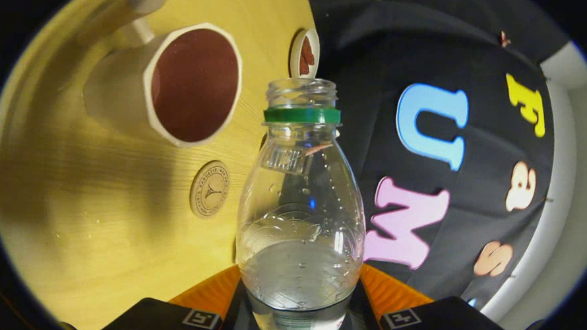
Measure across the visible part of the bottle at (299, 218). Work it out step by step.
True span ≈ 5.8 cm
Endpoints: (238, 214), (364, 223)
Apparent span = sqrt((364 - 238)^2 + (223 - 214)^2) = 126 px
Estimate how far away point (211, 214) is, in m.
0.338
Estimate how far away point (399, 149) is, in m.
0.660
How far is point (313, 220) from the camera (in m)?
0.085
